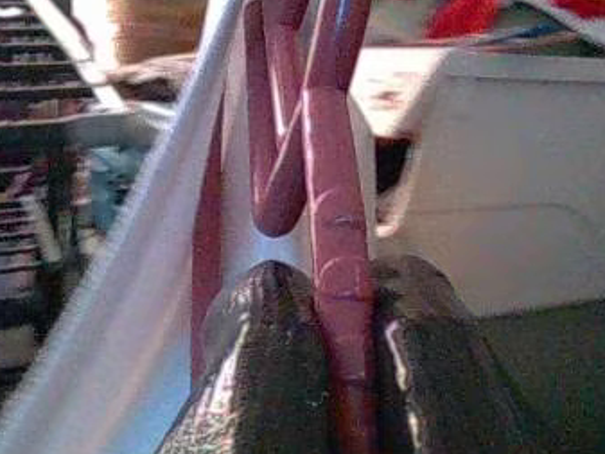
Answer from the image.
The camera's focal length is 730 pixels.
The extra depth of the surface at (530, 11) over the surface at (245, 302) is 96.3 centimetres.
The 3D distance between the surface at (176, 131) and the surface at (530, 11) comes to 98.1 centimetres.
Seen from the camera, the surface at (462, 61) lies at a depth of 66.2 centimetres.
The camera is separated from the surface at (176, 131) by 16.7 centimetres.
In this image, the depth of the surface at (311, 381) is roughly 6.6 centimetres.
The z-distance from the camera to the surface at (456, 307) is 7.6 centimetres.
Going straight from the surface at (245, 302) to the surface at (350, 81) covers 4.1 centimetres.
